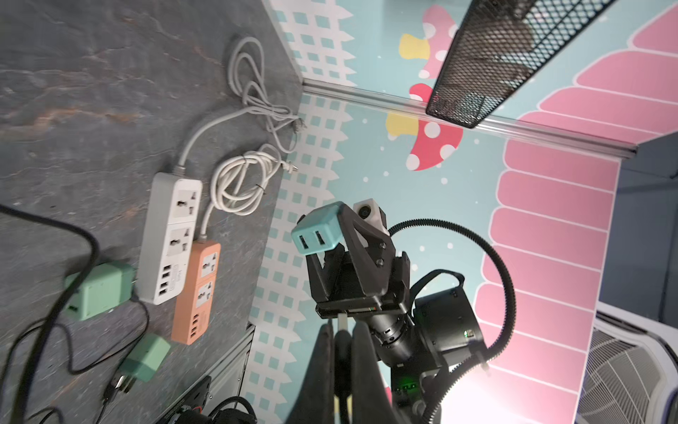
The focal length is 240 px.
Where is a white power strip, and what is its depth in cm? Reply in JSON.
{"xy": [175, 192], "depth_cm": 29.5}
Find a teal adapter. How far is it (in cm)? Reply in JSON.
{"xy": [104, 290], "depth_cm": 23.9}
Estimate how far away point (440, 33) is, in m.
0.462
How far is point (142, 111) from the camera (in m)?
0.263
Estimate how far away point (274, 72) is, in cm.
52.8
